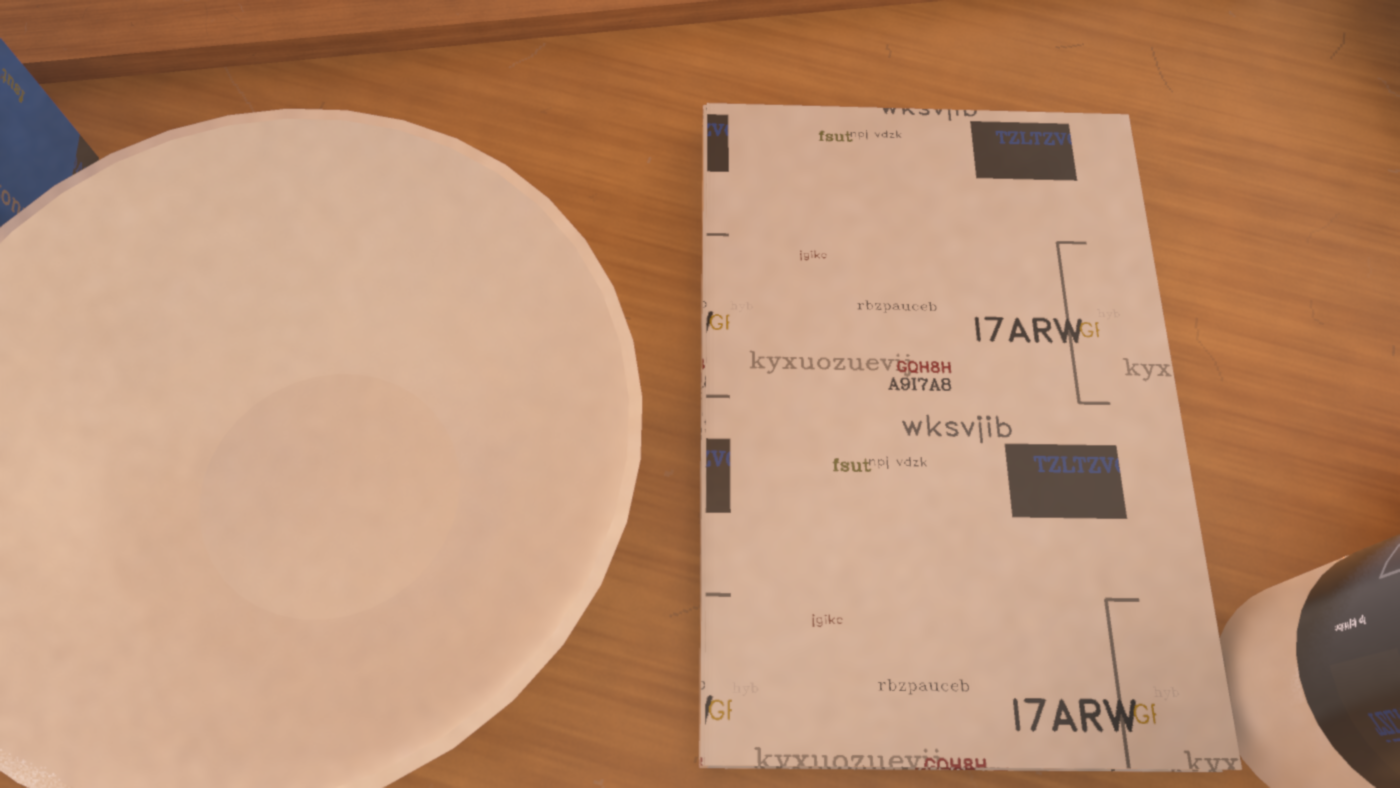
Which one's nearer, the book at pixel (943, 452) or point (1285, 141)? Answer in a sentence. In the comparison between the book at pixel (943, 452) and point (1285, 141), the closer to the camera is the book at pixel (943, 452).
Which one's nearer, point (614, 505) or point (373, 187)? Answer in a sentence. In the comparison between point (614, 505) and point (373, 187), the closer to the camera is point (614, 505).
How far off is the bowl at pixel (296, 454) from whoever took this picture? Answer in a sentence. The distance between the camera and the bowl at pixel (296, 454) comes out to 293 mm.
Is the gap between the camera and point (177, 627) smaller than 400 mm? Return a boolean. true
